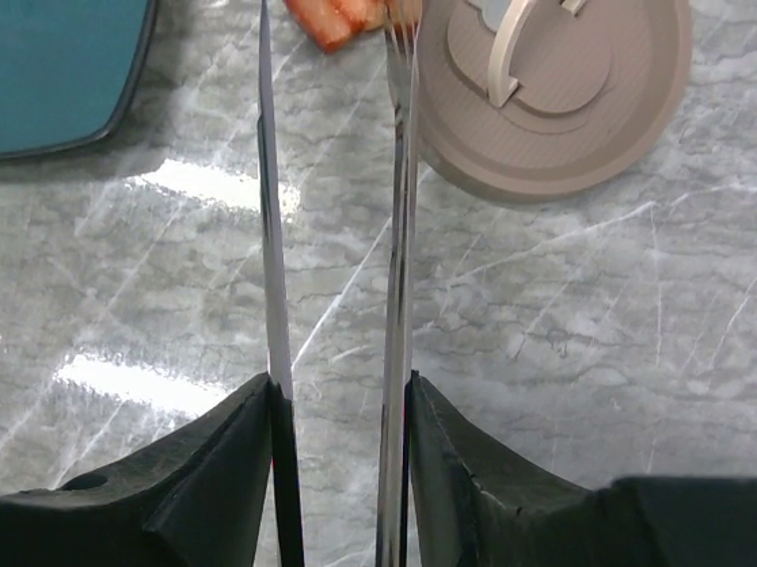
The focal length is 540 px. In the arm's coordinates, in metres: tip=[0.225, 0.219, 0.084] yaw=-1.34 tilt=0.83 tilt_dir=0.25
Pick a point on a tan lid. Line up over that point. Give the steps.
Tan lid: at (566, 95)
Where the gripper would land: (351, 357)
Error right in the image ~ 0.083 m
Error up in the image ~ 0.104 m
Image right, in the arm's axes = (cos(yaw), sin(yaw)) = (cos(-1.34), sin(-1.34)) = (0.229, -0.973)
Image up, in the arm's axes = (-sin(yaw), cos(yaw)) = (0.973, 0.229)
Move = error right * image right + error up * image up = 0.083 * (0.229, -0.973) + 0.104 * (0.973, 0.229) = (0.120, -0.057) m
Target = tip + move = (0.225, 0.219) + (0.120, -0.057) = (0.345, 0.162) m
Distance to move = sqrt(0.120**2 + (-0.057)**2) = 0.133 m
Lined up already (within 0.02 m)? 0.133 >= 0.02, so no
